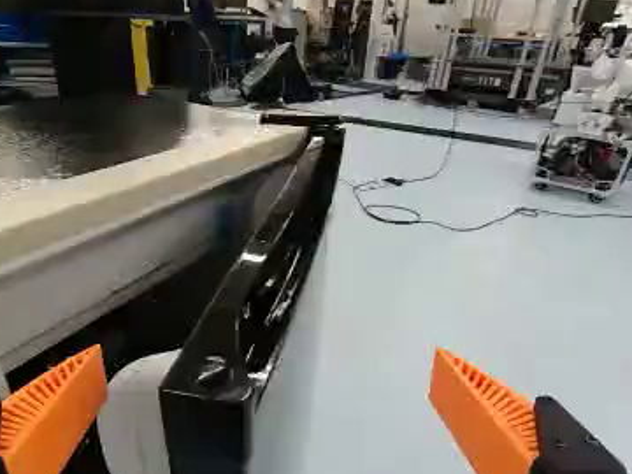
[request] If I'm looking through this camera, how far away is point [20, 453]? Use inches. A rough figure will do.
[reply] Approximately 4 inches.
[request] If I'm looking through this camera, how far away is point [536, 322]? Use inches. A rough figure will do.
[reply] Approximately 63 inches.
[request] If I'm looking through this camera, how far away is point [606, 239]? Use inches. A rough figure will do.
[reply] Approximately 94 inches.
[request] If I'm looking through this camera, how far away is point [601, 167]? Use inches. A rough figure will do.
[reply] Approximately 112 inches.
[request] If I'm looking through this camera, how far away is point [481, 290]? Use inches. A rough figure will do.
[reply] Approximately 70 inches.
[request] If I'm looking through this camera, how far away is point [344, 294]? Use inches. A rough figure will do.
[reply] Approximately 64 inches.
